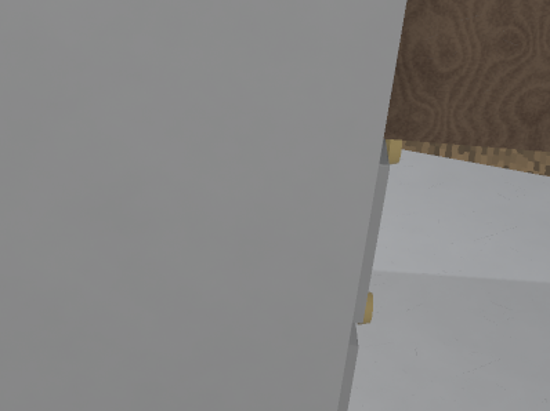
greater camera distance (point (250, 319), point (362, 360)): point (362, 360)
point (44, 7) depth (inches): 37
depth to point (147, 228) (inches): 40
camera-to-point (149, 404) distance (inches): 43
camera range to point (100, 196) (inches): 40
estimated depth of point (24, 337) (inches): 42
